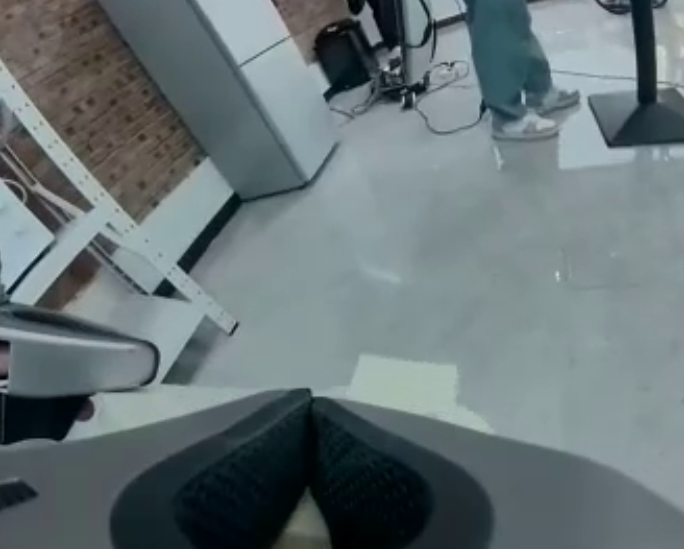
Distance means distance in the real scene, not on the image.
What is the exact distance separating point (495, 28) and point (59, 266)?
1389 mm

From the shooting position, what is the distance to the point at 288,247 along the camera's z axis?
4.171ft

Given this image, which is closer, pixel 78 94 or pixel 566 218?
pixel 566 218

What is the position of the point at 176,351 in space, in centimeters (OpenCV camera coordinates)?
(-49.9, 24.3, 87.6)

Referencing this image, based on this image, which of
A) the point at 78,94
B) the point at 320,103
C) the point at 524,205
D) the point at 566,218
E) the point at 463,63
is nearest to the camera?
the point at 566,218

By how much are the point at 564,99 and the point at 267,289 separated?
1.40 metres

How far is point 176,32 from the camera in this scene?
1.01 m

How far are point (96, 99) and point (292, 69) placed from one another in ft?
3.20

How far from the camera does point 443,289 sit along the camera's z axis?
81.4cm

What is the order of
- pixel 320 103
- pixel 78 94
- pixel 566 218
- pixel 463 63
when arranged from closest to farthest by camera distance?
1. pixel 566 218
2. pixel 78 94
3. pixel 320 103
4. pixel 463 63

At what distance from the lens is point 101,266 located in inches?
46.10

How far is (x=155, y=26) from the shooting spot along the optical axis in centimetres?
99.9

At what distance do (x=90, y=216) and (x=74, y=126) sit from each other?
0.83 metres

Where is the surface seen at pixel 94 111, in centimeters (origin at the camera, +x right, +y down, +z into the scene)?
(-114.3, -73.9, 108.9)

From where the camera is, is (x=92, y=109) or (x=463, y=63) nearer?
(x=92, y=109)

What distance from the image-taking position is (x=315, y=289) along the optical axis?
103.9 cm

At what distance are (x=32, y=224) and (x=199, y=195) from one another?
1.08m

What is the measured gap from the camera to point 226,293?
1.26 meters

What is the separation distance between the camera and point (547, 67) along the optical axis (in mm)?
941

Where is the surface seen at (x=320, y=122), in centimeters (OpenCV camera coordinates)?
(-11.0, -81.2, 155.4)

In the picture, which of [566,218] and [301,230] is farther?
[301,230]

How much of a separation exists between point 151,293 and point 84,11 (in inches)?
57.82

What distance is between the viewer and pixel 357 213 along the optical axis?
1.21 meters
